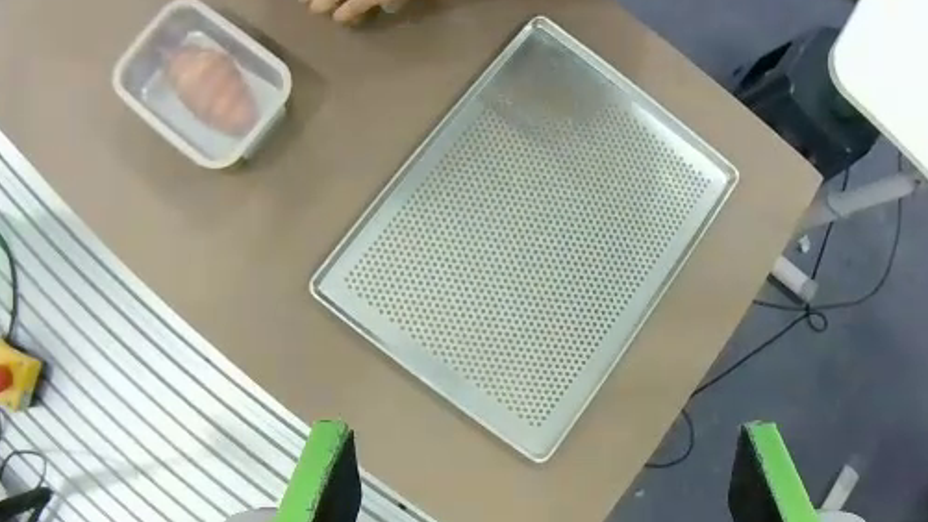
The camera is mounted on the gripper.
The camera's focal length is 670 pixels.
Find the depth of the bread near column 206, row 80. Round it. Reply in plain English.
It's 65 cm away.
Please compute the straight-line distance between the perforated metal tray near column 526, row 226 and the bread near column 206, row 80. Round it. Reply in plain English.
39 cm or so.
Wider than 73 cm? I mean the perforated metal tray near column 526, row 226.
No.
